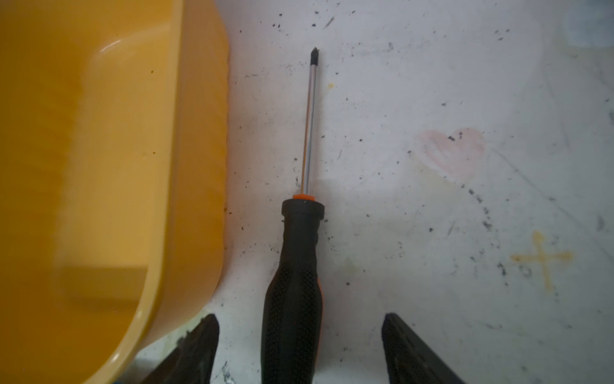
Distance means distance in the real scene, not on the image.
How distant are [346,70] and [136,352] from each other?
0.578ft

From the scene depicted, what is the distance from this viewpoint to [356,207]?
0.430 ft

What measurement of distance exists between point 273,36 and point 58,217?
20.9cm

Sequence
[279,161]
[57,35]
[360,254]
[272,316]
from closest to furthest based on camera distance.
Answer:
[272,316]
[360,254]
[279,161]
[57,35]

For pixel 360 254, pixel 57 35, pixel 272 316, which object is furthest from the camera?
pixel 57 35

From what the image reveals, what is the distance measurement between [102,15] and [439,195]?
0.910 ft

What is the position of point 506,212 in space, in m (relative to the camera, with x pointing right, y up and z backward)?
(0.110, -0.006, -0.116)

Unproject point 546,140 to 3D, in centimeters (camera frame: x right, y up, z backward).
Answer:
(13.4, 3.1, -11.8)

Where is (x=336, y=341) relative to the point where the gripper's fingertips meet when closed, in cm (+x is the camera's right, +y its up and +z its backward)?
(2.1, -2.3, -2.5)

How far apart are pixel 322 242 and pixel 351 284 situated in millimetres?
28

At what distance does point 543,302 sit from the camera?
10.6cm

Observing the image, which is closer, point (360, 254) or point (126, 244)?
point (360, 254)

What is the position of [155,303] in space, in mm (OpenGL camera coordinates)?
(-50, -33, -73)

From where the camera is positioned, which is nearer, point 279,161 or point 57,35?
point 279,161

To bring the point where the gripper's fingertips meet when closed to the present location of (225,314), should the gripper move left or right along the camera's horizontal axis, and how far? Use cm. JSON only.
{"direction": "left", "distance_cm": 4.6}

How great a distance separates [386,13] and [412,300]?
0.585 ft

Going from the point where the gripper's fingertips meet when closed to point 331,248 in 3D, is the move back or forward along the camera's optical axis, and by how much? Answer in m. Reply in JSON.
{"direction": "forward", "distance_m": 0.035}

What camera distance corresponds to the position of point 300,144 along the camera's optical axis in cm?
14.6

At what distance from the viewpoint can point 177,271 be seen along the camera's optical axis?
0.08m

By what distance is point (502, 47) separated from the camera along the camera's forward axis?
0.434 ft

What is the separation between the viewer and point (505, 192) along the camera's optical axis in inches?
4.63

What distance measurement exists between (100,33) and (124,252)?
0.17 m

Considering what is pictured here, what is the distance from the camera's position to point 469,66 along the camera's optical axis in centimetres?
13.4

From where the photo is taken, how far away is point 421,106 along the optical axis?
135mm

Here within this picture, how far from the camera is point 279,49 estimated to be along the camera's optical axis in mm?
164

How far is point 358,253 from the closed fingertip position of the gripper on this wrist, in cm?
5.1

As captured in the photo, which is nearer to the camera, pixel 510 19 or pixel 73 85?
pixel 510 19
